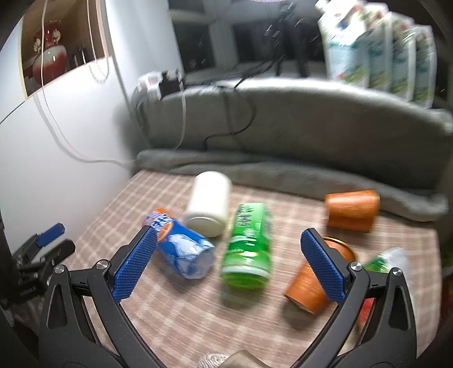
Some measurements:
What's the actual width across the green bottle at pixel (246, 266)? A rough figure will do. -> 52 millimeters.
Guess how far the brown cup at pixel (353, 210) is from the lens. A rough figure will do. -> 204 millimeters.
How distant is the brown cup at pixel (353, 210) from the green bottle at pixel (246, 266)? A rough figure will do. -> 174 millimeters.
